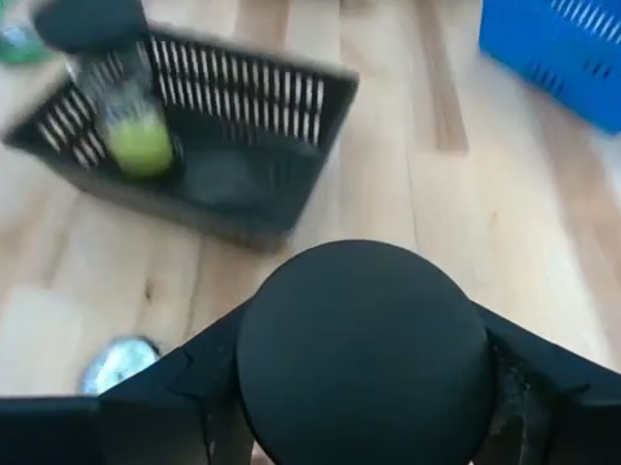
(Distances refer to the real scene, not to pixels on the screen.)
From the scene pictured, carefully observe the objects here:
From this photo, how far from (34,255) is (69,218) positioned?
27 millimetres

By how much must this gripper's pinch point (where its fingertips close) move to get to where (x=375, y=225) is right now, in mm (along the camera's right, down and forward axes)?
(27, -24, 140)

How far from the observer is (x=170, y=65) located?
0.27m

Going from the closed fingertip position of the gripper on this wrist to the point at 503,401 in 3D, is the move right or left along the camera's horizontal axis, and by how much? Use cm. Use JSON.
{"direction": "right", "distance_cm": 2.2}

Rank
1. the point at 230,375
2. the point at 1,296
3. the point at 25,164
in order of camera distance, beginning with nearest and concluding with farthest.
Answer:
the point at 230,375
the point at 1,296
the point at 25,164

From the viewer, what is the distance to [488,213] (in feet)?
0.84

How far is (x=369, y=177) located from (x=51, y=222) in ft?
0.63

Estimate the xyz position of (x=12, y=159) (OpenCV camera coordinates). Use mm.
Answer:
(-192, -47, 270)

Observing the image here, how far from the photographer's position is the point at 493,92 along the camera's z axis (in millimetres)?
314

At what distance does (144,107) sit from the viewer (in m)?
0.23

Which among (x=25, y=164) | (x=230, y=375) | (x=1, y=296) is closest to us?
(x=230, y=375)

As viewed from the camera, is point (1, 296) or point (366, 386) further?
point (1, 296)

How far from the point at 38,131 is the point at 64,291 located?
0.09 meters

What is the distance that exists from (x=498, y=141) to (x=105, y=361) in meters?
0.27

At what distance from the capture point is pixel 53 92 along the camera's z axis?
0.737 feet

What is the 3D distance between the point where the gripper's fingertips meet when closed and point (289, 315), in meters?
0.04

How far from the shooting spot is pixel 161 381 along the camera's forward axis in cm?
6.1

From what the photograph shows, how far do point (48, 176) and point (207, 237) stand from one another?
11.4 cm

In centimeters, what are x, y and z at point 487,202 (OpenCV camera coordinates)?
(11.0, -1.9, 25.9)

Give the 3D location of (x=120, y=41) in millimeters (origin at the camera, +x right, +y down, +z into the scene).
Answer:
(-82, -83, 182)

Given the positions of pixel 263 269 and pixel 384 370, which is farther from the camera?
pixel 263 269

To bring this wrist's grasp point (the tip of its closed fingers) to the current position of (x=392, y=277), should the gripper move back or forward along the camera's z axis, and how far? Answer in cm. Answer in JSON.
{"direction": "back", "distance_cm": 2.8}

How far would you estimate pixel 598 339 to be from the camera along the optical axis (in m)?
0.21

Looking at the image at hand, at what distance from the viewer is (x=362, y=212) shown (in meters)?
0.25

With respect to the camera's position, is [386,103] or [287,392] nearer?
[287,392]

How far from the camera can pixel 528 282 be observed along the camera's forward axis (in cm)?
23.1

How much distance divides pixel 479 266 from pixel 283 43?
23.4cm
